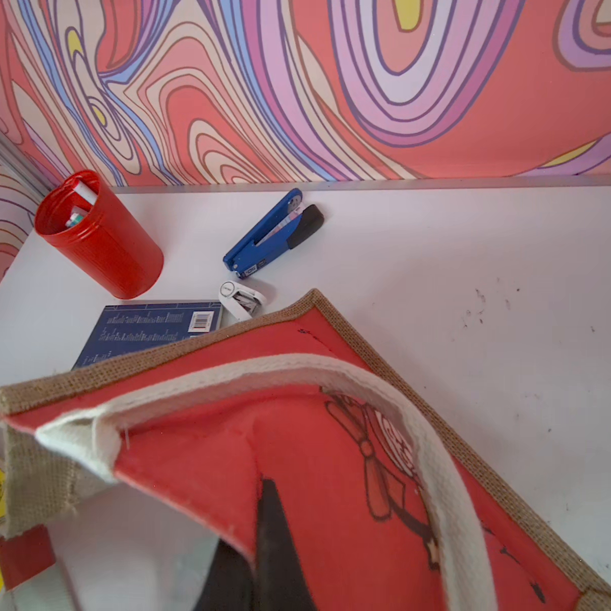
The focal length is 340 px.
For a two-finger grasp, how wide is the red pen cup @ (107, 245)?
I'd put it at 98 millimeters.
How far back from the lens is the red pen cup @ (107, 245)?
470 millimeters or so.
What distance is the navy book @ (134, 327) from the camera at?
Around 485 millimeters.
